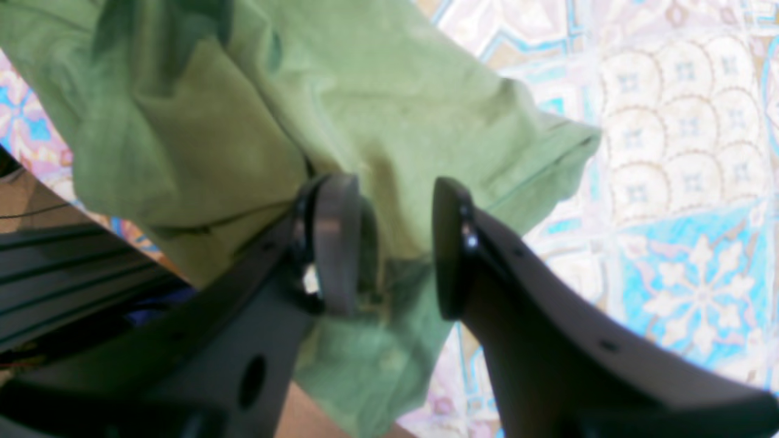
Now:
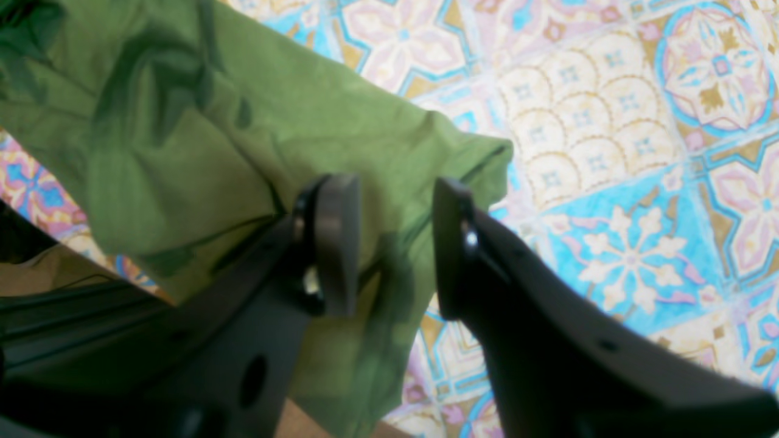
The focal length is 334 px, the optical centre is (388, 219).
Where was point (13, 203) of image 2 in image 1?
out of view
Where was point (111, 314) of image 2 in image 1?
[98, 262]
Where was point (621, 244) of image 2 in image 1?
[697, 278]
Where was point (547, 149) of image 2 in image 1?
[641, 157]
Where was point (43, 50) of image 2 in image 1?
out of view
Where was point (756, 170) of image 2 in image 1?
out of view
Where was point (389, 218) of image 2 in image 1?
hidden
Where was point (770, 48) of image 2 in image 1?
out of view
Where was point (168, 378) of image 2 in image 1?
on the gripper
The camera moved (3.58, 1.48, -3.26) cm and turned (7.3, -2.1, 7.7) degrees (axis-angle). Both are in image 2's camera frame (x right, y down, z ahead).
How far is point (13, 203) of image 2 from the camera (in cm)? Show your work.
Match in image 1: out of view, so can't triangulate
Estimated depth ≈ 22.2 cm
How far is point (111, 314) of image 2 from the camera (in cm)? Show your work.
Match in image 1: (98, 262)
Lens distortion: small
With the camera's turn undone = (98, 262) rotated by (-7.3, 2.1, -7.7) degrees = (121, 342)
Disparity in y = 342 - 314 = 28 px
Pixels from centre = 342 - 219 = 123 px
Depth = (focal length · move down - pixels from centre · move ahead) / disparity = (334 · 1.48 - 123 · (-3.26)) / 28 = (494.32 - (-400.98)) / 28 = 895.3 / 28 = 32.0 cm
